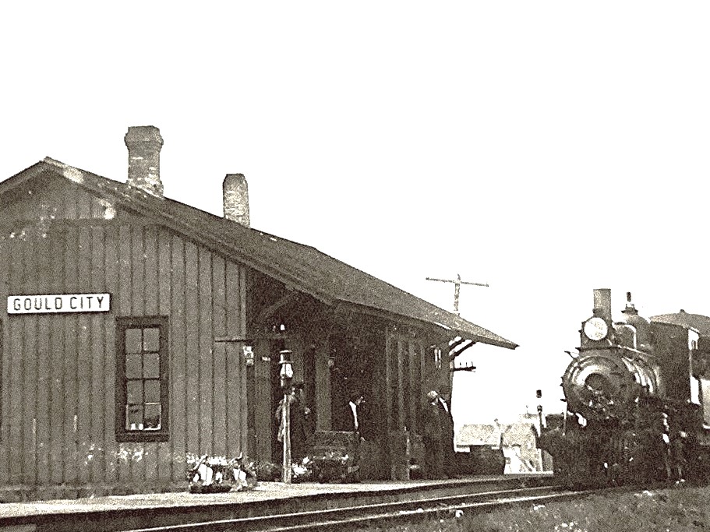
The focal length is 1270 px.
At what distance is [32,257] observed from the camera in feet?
59.8

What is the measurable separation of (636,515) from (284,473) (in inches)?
202

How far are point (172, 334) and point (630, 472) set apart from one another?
708 cm

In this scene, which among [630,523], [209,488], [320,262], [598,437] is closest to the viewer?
[630,523]

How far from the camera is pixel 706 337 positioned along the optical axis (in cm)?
2157

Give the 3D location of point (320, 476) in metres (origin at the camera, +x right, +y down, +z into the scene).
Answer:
(-0.48, 2.94, 17.81)

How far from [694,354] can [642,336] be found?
1.22 m

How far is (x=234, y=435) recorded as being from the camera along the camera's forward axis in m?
17.5

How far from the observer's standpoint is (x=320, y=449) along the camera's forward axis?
17.9 m

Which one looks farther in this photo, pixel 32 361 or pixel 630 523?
pixel 32 361

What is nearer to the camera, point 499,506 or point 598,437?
point 499,506

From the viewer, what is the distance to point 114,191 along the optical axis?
711 inches

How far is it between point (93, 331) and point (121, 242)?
1327 mm

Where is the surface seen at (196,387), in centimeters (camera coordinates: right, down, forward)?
(-221, 170, 1771)

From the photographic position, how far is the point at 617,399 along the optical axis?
1886 centimetres

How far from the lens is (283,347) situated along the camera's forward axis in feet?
60.7

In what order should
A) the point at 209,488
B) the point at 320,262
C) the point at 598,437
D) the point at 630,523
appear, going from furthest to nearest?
the point at 320,262
the point at 598,437
the point at 209,488
the point at 630,523

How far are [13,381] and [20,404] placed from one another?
1.16 ft

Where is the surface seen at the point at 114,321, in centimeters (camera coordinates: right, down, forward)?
(-340, 79, 1789)

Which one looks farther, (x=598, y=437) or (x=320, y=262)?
(x=320, y=262)

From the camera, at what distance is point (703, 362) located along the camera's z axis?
21131 mm

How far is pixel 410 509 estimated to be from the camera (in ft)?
45.5

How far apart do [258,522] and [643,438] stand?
9.05 m
